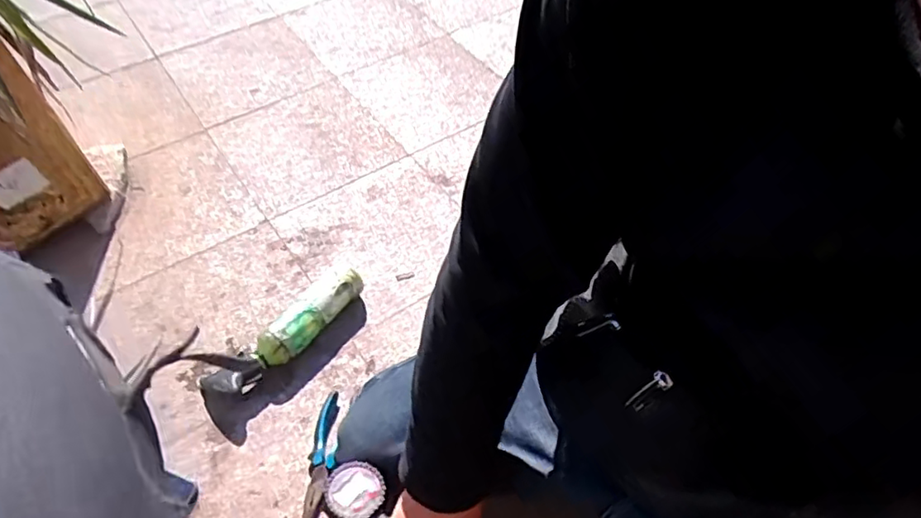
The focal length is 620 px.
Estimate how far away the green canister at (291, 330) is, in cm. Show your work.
Endpoints: (219, 392), (359, 273)
Physical size ~ 27.7 cm
Apparent size = sqrt((359 - 219)**2 + (392 - 273)**2) = 184 px
Distance = focal length * physical size / apparent size = 620 * 27.7 / 184 = 93.3 cm
